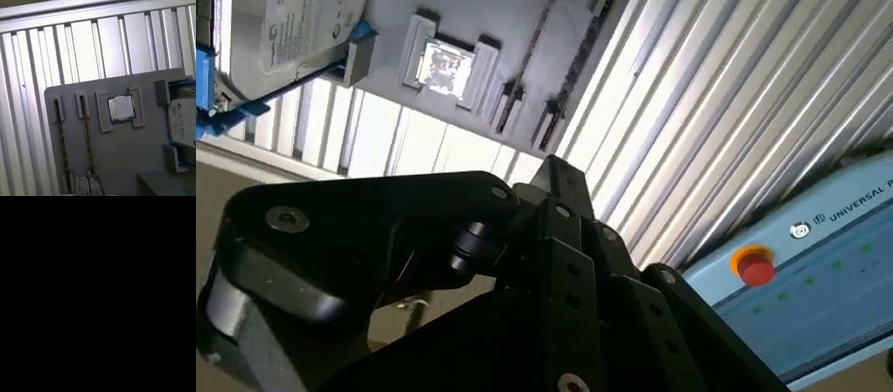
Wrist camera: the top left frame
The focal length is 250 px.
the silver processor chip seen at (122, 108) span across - 1.3 inches
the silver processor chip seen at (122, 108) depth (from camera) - 13.6 inches
